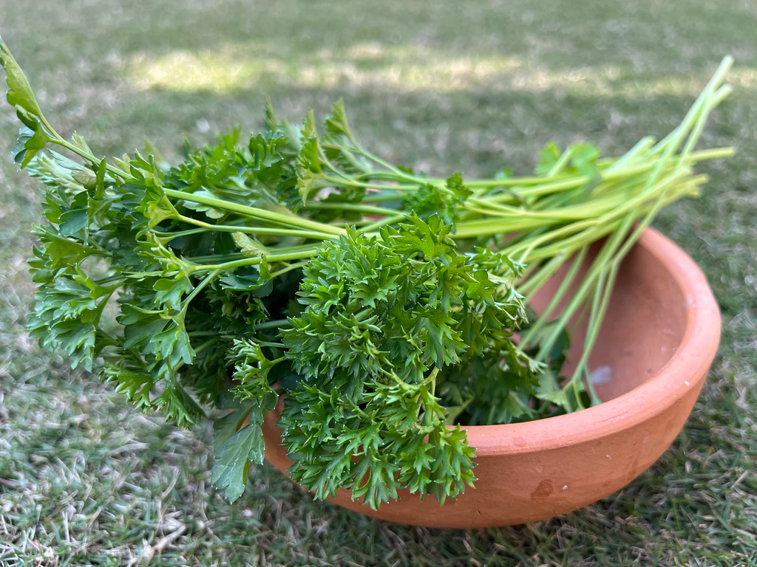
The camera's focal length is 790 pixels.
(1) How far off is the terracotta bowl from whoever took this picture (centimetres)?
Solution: 27.2
